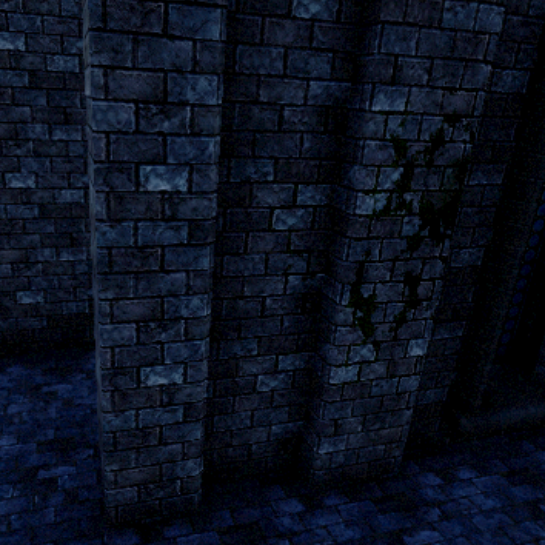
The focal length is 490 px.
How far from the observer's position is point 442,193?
4.11 meters

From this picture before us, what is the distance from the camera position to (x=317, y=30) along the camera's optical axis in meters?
3.57

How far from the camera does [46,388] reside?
5.70m

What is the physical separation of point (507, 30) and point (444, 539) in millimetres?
4201

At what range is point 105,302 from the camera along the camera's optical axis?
330 centimetres

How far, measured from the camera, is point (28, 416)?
517 cm

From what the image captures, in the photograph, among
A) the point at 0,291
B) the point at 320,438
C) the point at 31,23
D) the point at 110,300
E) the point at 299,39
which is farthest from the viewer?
the point at 0,291

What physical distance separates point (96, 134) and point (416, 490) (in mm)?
4318

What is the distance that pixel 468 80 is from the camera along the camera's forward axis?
12.6ft

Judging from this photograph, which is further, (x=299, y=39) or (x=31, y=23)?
(x=31, y=23)

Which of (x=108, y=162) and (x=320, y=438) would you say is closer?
(x=108, y=162)

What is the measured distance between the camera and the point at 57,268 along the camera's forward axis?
20.5 ft

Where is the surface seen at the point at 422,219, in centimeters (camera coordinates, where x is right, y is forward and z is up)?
(116, 412, 41)

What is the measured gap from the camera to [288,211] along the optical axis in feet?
13.0

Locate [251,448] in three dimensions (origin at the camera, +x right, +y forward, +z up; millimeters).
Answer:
(-220, 4636, -1674)

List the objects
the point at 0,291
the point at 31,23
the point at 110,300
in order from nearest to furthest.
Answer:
the point at 110,300 → the point at 31,23 → the point at 0,291

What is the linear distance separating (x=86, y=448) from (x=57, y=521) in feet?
3.04

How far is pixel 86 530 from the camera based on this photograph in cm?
391

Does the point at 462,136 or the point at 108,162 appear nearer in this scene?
the point at 108,162

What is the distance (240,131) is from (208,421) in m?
2.49

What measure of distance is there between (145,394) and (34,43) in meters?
4.28

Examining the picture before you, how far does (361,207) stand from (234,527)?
287cm

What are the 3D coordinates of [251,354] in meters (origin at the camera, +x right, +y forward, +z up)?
(-0.20, 4.27, -0.72)
